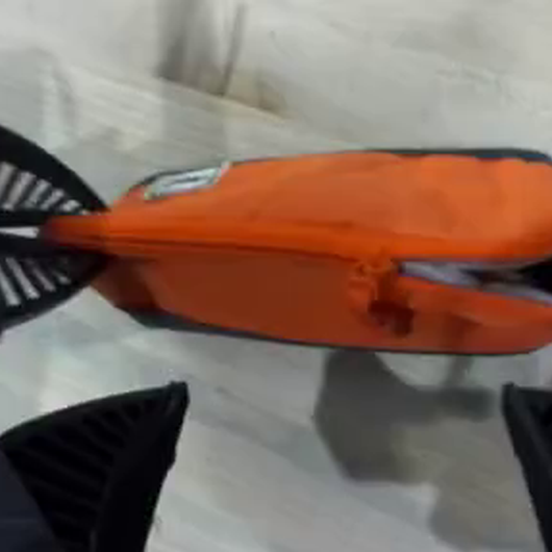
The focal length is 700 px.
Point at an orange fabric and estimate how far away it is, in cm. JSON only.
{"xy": [262, 252], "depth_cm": 25.7}
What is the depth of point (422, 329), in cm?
27.0
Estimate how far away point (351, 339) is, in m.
0.296
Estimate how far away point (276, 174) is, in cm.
28.3
